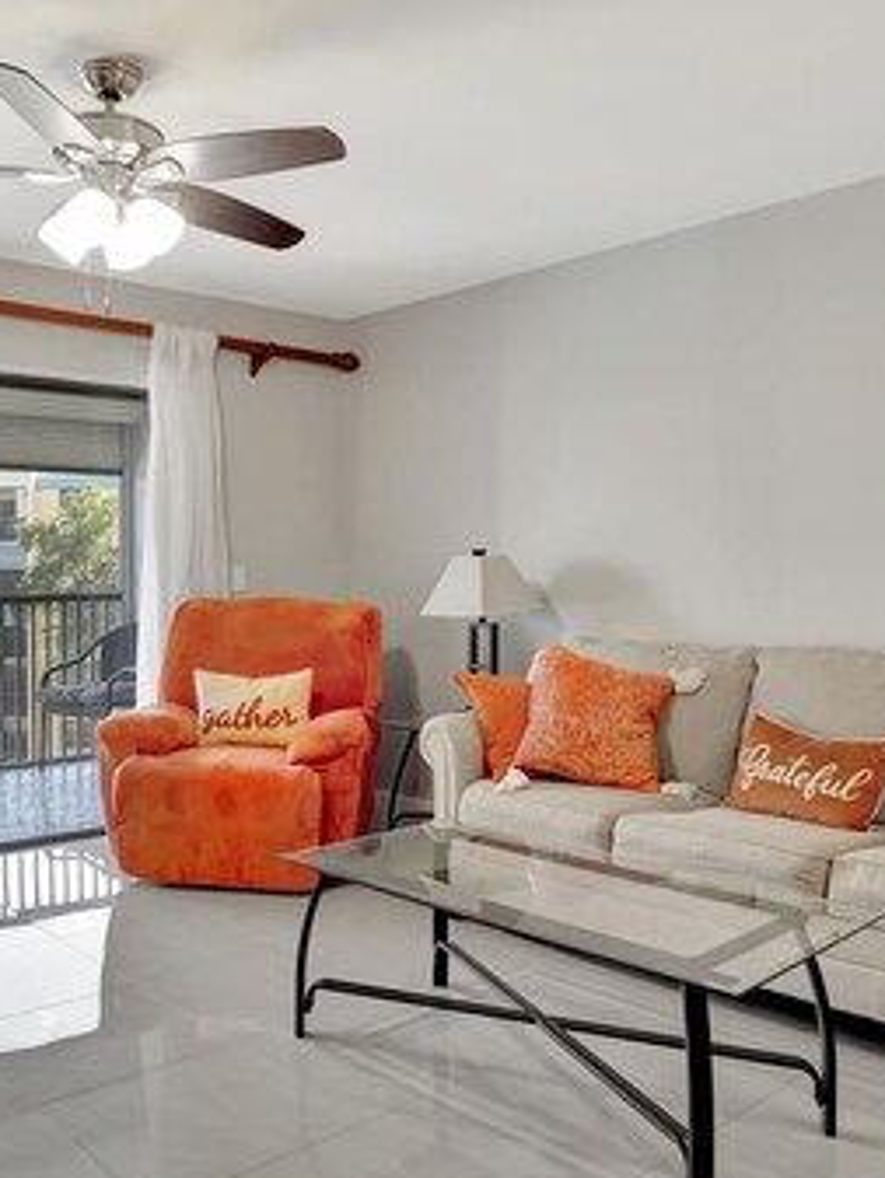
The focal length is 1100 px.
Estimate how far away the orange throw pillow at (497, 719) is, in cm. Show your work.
Opposite edges: (468, 670), (501, 779)
Real span ~ 40.3 cm
Apparent span = sqrt((501 - 468)**2 + (779 - 670)**2) = 114 px
Depth = focal length * real span / apparent span = 1100 * 40.3 / 114 = 388.9 cm
